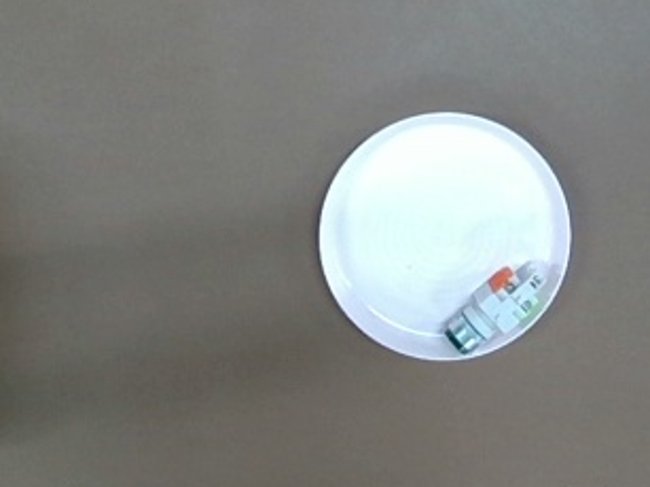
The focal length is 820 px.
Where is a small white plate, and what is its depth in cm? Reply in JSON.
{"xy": [445, 200], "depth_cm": 61.2}
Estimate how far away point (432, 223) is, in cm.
61.4
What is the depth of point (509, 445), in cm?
63.8
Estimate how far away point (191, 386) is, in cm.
63.6
